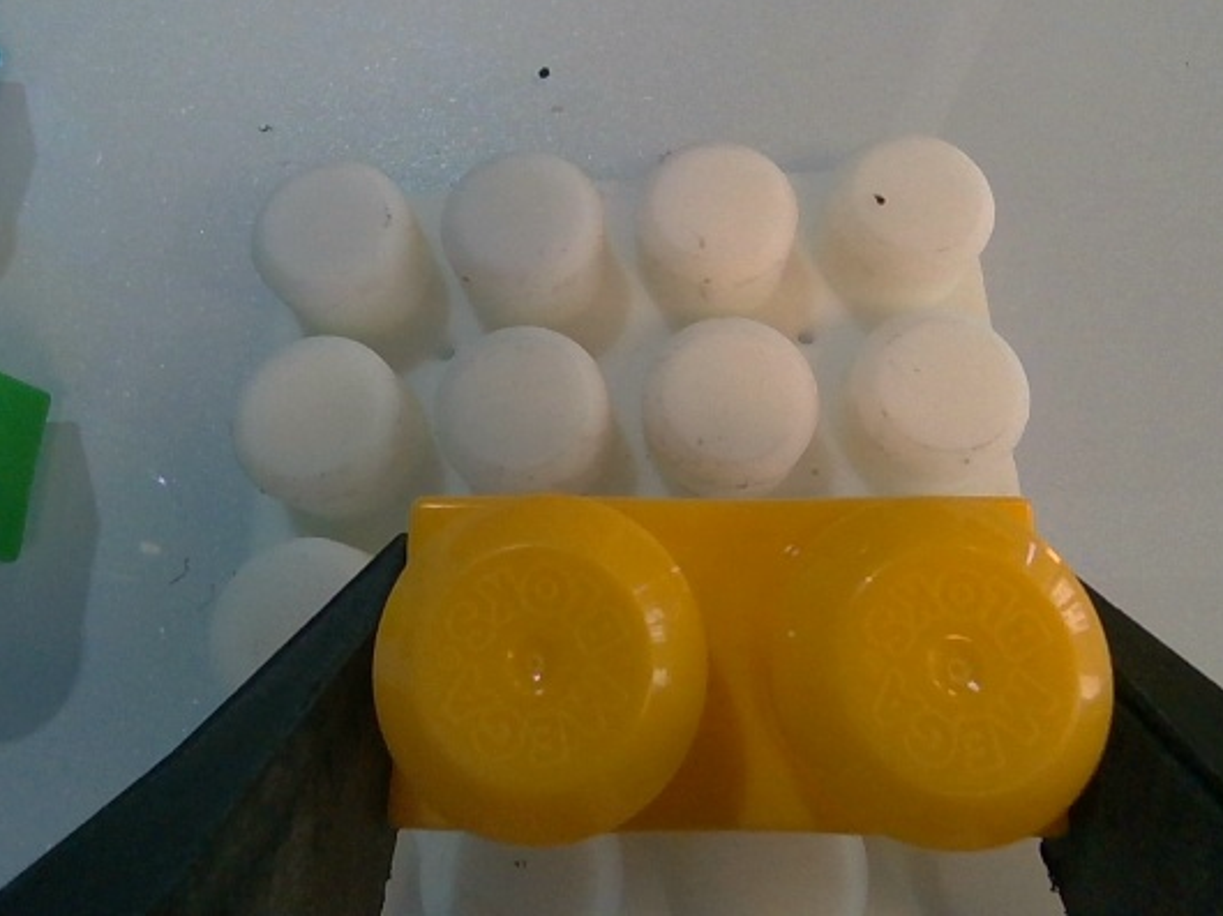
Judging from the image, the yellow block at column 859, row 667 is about 5.7 centimeters long.
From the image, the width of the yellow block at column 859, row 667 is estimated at 2.8 centimeters.
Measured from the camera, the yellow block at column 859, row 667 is 6.9 centimeters away.
